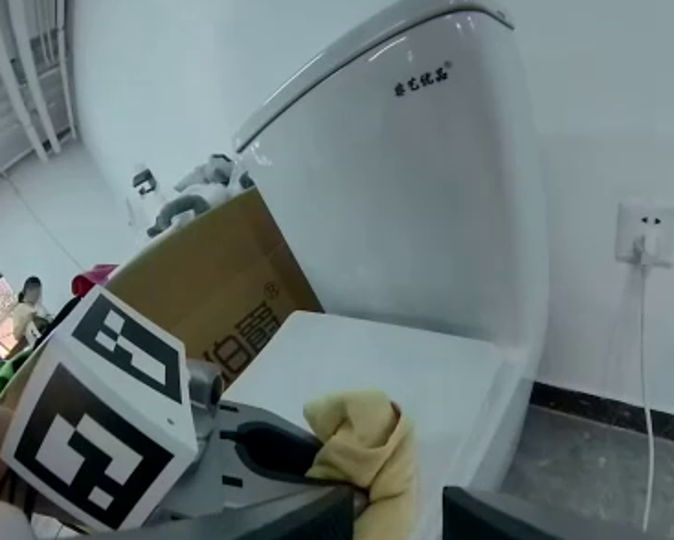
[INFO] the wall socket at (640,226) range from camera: 10 inches
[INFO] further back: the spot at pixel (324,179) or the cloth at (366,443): the spot at pixel (324,179)
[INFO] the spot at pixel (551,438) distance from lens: 16 inches
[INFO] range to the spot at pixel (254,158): 16 inches
